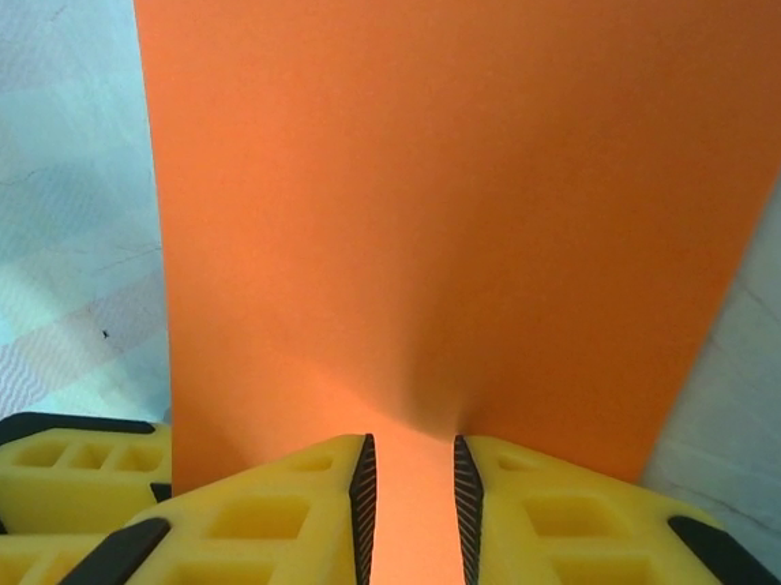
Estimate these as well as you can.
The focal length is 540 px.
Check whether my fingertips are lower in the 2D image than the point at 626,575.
no
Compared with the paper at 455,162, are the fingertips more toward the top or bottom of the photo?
bottom
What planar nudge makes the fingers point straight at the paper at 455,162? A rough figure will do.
right: 0cm, up: 5cm
